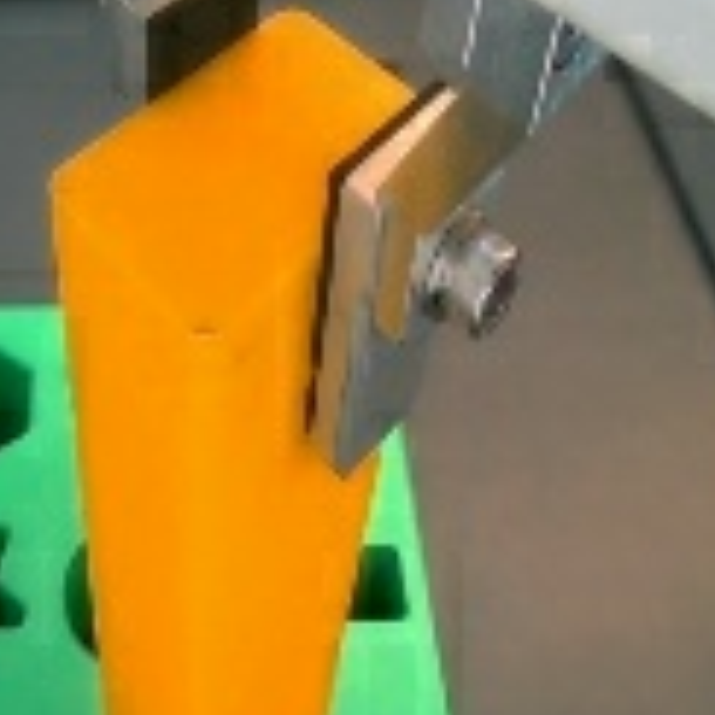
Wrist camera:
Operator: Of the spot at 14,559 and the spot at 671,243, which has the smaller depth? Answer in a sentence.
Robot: The spot at 14,559 is the nearer one.
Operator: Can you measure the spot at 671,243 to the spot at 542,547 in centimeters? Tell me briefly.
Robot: About 20.2 cm, straight-line.
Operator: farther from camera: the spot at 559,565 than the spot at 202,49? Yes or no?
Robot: yes
